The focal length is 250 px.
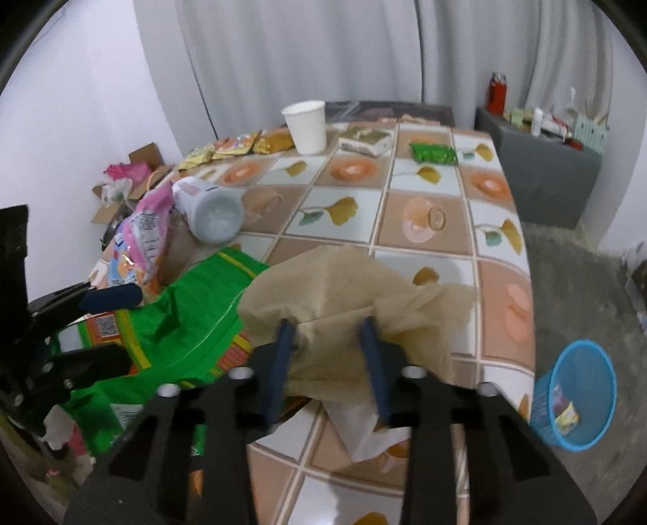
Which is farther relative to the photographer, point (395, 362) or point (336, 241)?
point (336, 241)

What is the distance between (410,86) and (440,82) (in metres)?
0.138

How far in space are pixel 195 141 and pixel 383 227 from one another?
4.928 feet

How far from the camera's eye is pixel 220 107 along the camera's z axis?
1.129 m

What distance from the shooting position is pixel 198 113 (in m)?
1.139

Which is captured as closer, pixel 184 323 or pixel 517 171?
pixel 184 323

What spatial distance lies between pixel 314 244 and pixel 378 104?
800 millimetres

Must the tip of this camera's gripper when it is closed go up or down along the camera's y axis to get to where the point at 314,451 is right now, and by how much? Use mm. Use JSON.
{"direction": "down", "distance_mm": 74}

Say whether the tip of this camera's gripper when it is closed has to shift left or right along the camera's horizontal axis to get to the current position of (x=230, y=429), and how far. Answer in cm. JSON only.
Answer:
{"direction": "left", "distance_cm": 2.7}

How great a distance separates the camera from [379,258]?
0.703ft

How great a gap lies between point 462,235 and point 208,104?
155.7cm

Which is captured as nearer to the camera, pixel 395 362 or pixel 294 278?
pixel 395 362

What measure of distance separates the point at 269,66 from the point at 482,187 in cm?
119.6

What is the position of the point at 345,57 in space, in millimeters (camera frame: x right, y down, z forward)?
(65, -923, 806)

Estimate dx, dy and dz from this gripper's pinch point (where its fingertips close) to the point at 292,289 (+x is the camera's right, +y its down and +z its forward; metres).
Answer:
(-0.021, -0.025, 0.002)

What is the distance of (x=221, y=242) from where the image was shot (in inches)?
9.71

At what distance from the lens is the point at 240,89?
102.5 cm

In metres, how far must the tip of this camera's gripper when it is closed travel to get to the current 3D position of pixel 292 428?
0.069

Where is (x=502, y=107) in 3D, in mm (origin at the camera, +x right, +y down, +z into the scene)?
(730, -681, 708)

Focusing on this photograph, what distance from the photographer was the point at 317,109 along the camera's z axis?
0.326 meters

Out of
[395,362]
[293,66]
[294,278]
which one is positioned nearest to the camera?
[395,362]

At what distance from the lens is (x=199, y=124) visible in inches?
46.58

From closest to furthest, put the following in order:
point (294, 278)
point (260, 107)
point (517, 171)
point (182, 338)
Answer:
point (294, 278) → point (182, 338) → point (517, 171) → point (260, 107)

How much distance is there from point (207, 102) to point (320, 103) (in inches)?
50.36

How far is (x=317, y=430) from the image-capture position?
12.9cm

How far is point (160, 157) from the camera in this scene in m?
1.104

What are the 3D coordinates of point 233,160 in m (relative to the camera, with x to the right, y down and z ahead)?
(-0.195, -0.213, 0.437)
